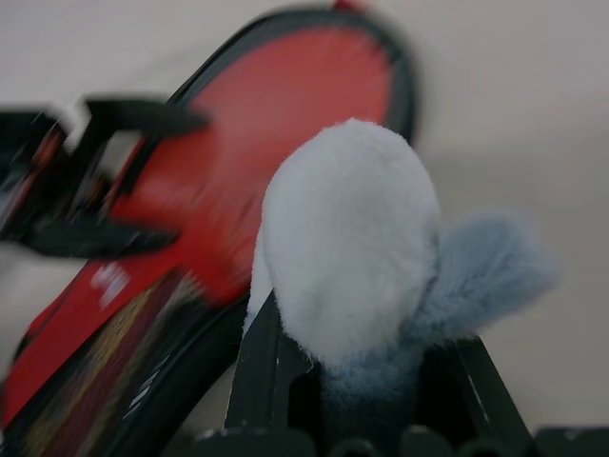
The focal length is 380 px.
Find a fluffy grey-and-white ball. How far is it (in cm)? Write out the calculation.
Position in the image: (372, 248)
Edge pixels: (274, 176), (444, 340)
Size in pixels = √((444 - 274)² + (340 - 176)²) = 236 px
Physical size ≈ 4.1 cm
Distance from the camera = focal length · physical size / size in pixels = 380 · 4.1 / 236 = 6.6 cm
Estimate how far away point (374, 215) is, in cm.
6.2
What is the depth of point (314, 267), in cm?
6.2
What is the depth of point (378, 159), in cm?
6.6
